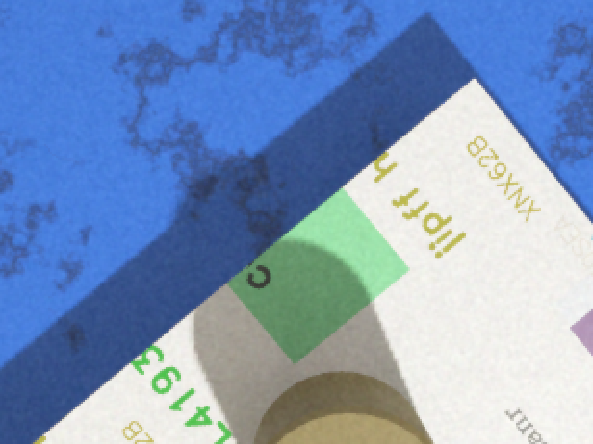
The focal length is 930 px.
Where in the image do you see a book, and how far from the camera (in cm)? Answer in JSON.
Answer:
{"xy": [493, 381], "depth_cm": 24.5}

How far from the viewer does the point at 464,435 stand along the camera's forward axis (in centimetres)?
24.5

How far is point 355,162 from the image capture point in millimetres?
274

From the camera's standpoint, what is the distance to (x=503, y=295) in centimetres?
24.5

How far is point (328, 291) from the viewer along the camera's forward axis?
9.64 inches

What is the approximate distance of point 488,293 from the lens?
0.803 feet

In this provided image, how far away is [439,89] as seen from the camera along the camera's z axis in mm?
273

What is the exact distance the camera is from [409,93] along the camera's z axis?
10.76 inches
